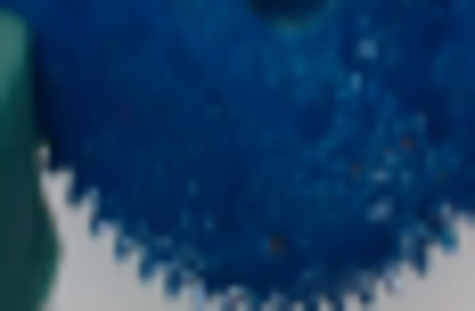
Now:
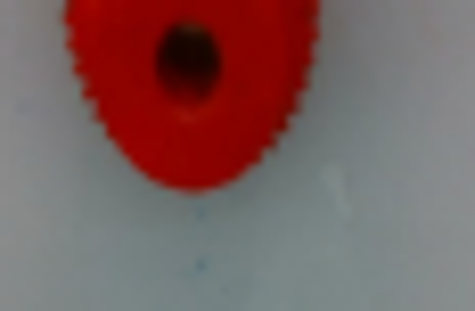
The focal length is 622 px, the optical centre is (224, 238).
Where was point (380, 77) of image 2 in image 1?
out of view
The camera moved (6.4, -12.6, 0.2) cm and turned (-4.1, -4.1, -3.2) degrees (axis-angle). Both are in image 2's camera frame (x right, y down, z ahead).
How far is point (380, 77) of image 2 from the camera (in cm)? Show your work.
Same point in image 1: out of view, so can't triangulate
Depth by eye ≈ 22.8 cm
